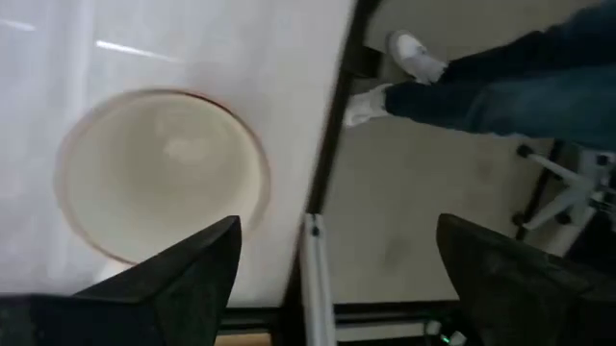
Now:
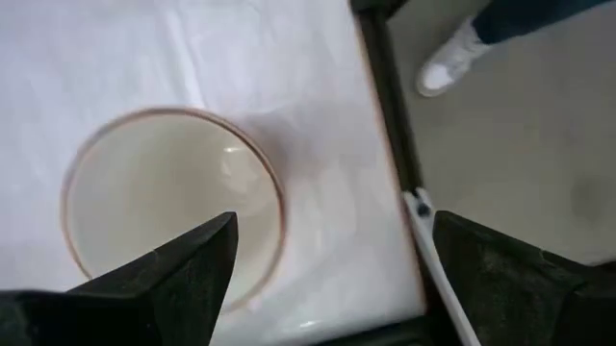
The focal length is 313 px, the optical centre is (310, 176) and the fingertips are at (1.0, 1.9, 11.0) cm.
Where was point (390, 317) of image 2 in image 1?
[255, 303]
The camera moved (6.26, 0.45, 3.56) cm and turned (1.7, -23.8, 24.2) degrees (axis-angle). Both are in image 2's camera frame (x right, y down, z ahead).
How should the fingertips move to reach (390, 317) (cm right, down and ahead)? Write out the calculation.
Same point in image 1: (255, 303)
Lens distortion: small
Without the rotation = (255, 303) rotated by (-1.7, 23.8, -24.2) degrees = (447, 304)
Parallax in x = 447 - 390 = 57 px
Pixels from centre = 447 - 310 = 137 px
Depth = (focal length · move right - pixels from centre · move ahead) / parallax = (313 · 6.26 - 137 · 3.56) / 57 = (1959.38 - 487.72) / 57 = 1471.66 / 57 = 25.8 cm
Right of the camera ≈ 6.6 cm
Down from the camera ≈ 11.8 cm
Offset = (right, down, depth) - fingertips = (6.6, 11.8, 25.8) - (1.0, 1.9, 11.0) = (5.6, 9.9, 14.8) cm
Between the fingers? no
